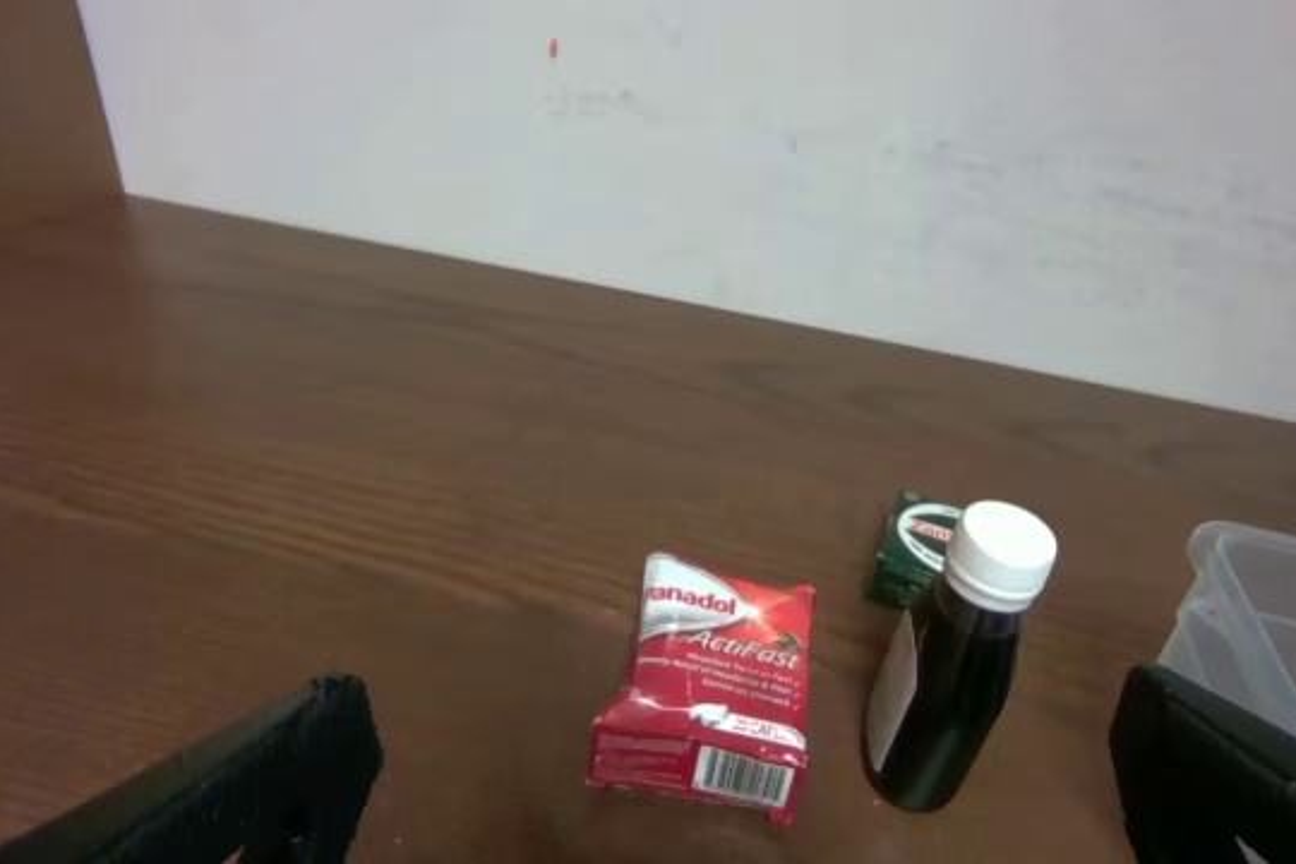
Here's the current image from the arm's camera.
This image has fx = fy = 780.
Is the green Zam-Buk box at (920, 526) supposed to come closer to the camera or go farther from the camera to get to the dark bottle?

closer

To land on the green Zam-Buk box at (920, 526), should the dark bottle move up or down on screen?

up

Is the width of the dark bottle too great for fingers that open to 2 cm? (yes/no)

yes

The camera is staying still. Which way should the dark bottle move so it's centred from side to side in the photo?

left

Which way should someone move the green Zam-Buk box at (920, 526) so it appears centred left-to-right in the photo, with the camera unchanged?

left

